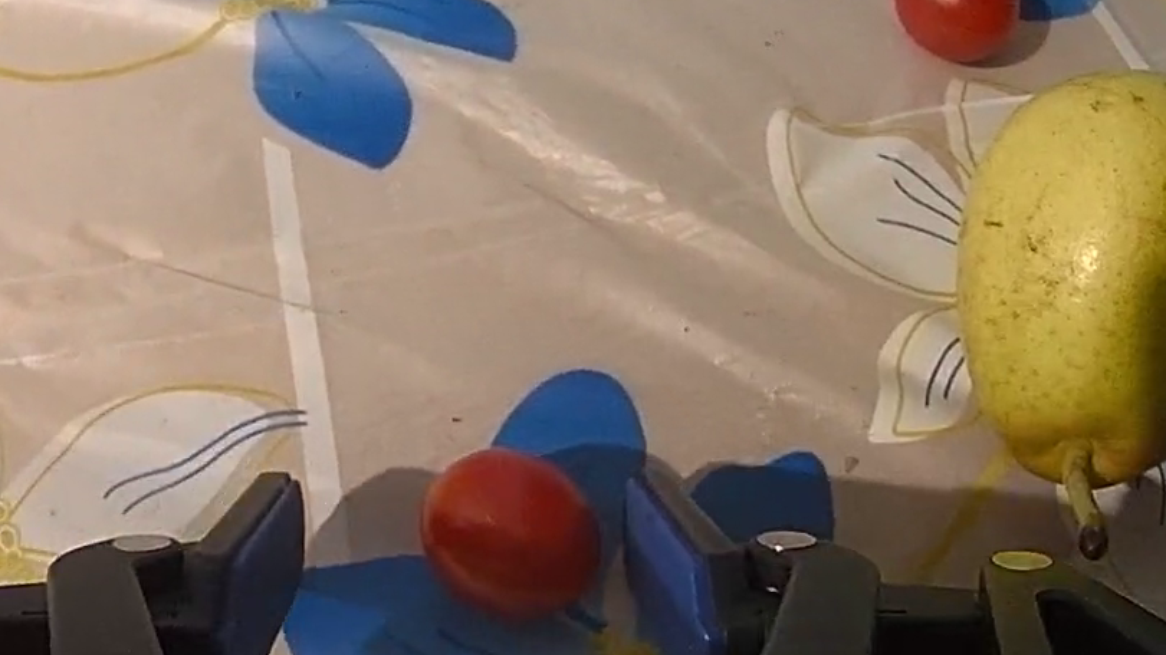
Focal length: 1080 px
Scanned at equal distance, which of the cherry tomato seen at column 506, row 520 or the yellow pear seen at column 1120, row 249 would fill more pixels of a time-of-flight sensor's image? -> The yellow pear.
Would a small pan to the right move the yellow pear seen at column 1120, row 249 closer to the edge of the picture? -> No.
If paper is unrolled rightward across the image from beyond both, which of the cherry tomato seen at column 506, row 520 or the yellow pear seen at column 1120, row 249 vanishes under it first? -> The cherry tomato.
